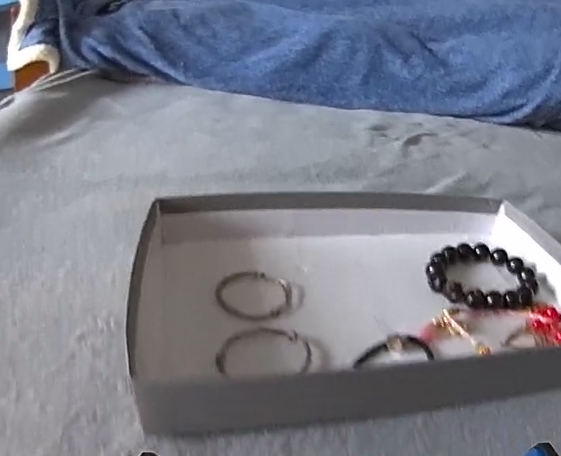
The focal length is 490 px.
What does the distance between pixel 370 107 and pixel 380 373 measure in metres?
0.803

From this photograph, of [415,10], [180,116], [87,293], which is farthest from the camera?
[415,10]

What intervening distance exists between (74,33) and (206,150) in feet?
1.796

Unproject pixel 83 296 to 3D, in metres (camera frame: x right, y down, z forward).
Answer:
(-0.126, 0.039, 0.291)

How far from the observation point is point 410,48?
0.938 meters

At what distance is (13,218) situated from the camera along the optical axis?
38.3cm

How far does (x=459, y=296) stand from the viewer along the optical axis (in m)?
0.295

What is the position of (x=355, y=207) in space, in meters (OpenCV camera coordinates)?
(0.057, -0.016, 0.369)

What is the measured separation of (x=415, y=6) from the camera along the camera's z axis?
1.014m

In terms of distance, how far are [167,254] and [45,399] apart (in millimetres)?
147

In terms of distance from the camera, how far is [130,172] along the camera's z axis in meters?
0.486

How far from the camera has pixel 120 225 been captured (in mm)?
382

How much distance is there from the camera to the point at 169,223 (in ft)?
1.141

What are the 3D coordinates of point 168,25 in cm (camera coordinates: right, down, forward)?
(-23.3, -41.4, 90.8)

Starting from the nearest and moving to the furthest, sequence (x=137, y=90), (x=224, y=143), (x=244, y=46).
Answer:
(x=224, y=143)
(x=137, y=90)
(x=244, y=46)

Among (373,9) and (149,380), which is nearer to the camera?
(149,380)

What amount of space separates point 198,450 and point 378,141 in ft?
1.675

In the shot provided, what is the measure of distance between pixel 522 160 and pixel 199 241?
52.8 cm

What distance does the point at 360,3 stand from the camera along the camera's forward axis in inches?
40.61

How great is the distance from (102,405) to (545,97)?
98.1 centimetres

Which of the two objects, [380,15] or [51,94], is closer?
[51,94]

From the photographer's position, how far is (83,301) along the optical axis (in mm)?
286

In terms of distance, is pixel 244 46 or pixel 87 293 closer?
pixel 87 293
